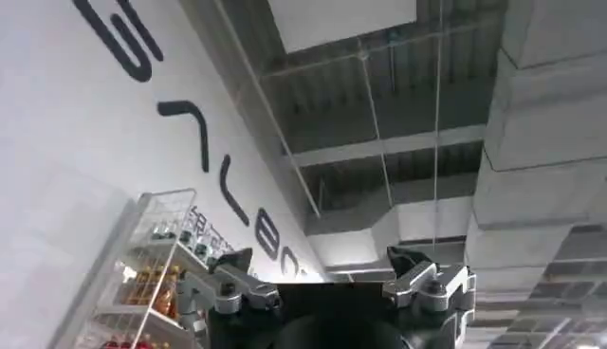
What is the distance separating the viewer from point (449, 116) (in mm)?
2220

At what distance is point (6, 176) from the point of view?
2.443 ft

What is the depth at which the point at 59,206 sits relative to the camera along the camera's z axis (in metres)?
0.849

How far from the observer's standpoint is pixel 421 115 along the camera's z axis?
2290mm

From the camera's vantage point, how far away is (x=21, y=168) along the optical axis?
30.45 inches

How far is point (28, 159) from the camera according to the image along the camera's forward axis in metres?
0.792

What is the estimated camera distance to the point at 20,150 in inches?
30.54
